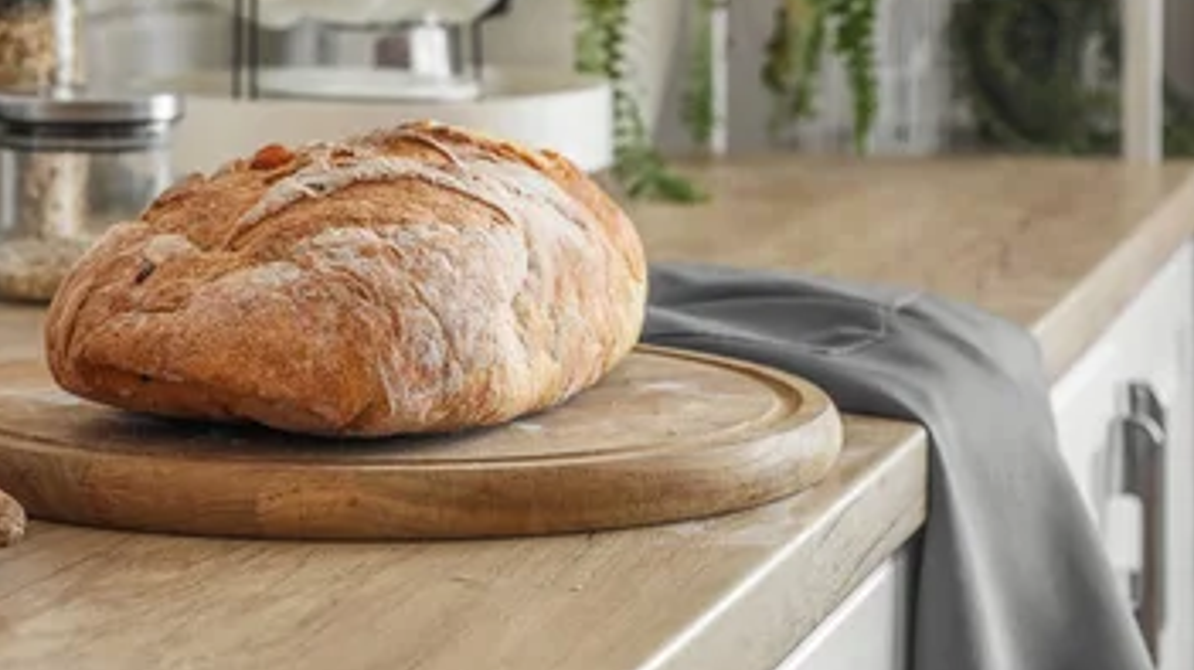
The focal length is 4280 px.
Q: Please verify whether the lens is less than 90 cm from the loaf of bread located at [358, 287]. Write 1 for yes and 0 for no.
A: 0
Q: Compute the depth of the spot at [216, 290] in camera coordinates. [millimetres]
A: 1657 mm
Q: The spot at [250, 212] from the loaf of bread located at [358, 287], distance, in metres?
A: 0.07 m
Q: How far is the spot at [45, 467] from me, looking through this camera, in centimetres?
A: 164 cm
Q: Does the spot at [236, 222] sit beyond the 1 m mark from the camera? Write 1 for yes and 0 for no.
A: 1
